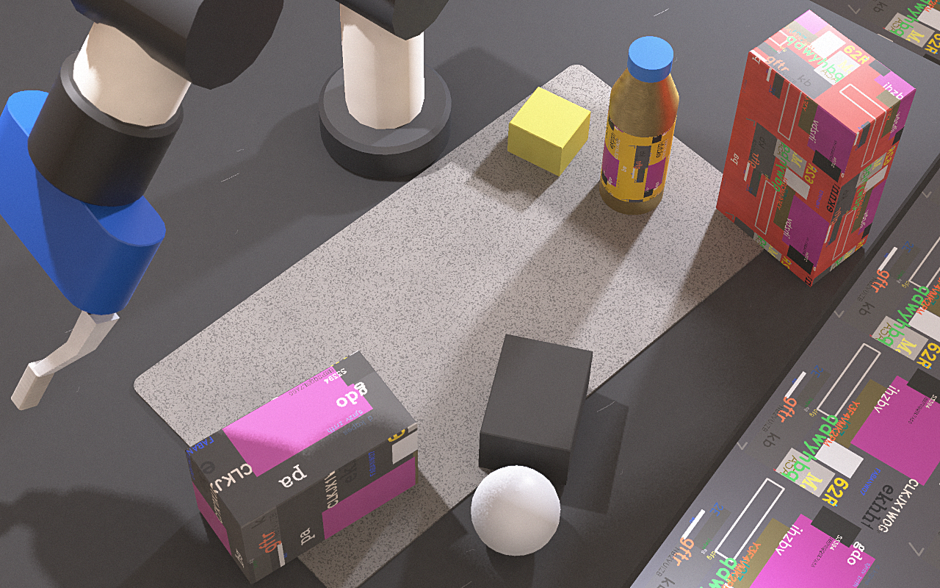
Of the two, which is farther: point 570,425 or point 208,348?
point 208,348

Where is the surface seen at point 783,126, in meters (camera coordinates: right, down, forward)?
(0.208, -0.111, 1.188)

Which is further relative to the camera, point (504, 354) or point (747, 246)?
point (747, 246)

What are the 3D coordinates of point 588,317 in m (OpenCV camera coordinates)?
(0.083, 0.017, 1.254)

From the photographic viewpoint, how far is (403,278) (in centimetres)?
127.0

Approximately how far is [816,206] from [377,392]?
0.328m

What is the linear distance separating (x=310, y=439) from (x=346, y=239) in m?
0.225

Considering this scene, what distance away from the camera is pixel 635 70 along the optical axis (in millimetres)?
1197

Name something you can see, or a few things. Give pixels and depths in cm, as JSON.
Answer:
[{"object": "box", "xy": [535, 407], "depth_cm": 115.8}]

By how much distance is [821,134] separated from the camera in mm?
1162

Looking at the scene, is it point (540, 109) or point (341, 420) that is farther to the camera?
point (540, 109)

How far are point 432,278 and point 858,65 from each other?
1.079ft

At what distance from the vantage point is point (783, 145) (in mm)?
1200

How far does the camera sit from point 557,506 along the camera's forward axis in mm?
1126

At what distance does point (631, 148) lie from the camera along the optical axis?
1.246 m

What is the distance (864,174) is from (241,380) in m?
0.442

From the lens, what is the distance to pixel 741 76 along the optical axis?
1.387 metres

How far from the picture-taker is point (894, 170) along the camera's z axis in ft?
4.384
